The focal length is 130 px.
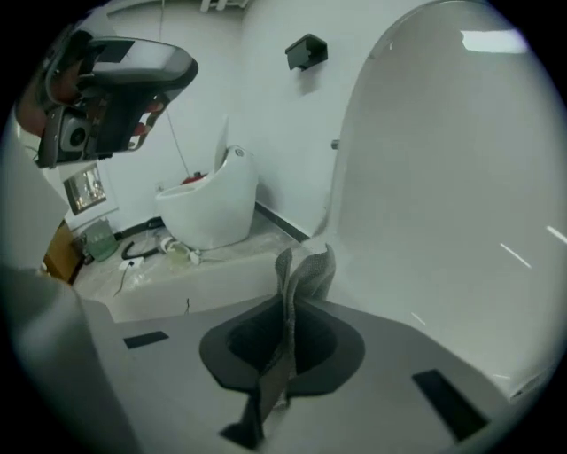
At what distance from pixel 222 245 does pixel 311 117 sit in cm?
93.2

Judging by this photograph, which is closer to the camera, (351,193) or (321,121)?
(351,193)

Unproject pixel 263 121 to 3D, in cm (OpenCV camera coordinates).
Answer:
(-18.0, -84.2, 88.4)

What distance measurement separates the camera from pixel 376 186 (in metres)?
0.14

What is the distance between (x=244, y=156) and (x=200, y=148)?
85.6 cm

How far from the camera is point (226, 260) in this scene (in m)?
0.77

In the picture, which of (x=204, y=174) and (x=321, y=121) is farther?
(x=204, y=174)

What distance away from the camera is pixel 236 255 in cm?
81.9

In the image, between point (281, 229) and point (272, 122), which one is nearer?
point (272, 122)

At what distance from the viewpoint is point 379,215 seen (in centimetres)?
13.5

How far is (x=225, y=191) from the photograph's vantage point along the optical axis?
2.289 ft

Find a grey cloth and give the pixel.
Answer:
(310, 270)

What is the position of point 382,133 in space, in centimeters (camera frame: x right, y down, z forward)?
(11.6, -11.5, 12.2)

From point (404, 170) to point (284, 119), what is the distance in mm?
851

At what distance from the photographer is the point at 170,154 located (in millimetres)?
979

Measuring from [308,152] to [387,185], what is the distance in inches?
24.14

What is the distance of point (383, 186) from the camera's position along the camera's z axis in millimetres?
134

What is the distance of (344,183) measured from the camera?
168mm

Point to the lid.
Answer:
(444, 177)
